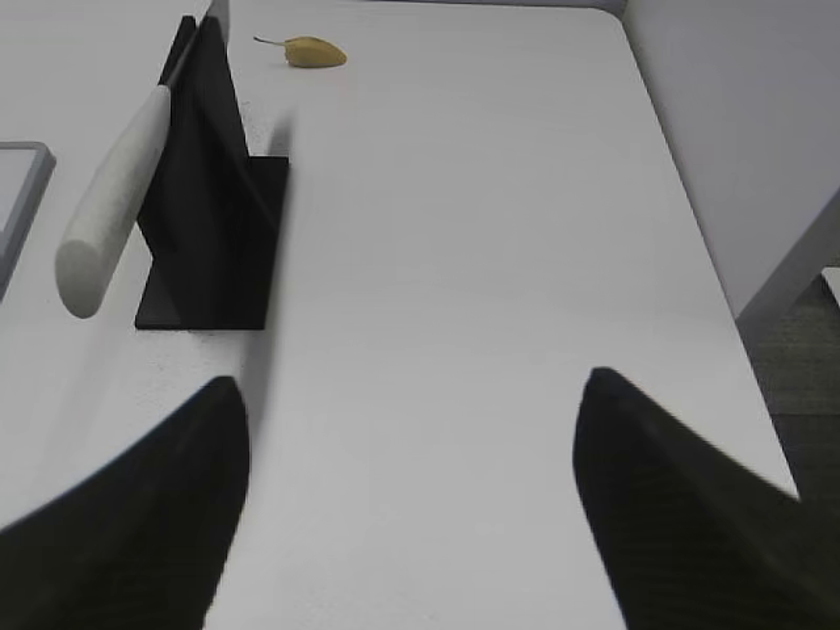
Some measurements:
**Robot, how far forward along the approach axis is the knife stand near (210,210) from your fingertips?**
27.8 cm

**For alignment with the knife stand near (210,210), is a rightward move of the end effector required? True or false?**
False

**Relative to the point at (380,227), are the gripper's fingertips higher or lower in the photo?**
Lower

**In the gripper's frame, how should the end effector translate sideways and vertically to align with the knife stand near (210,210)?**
11.9 cm left and 4.4 cm down

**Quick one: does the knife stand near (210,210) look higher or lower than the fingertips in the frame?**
Higher

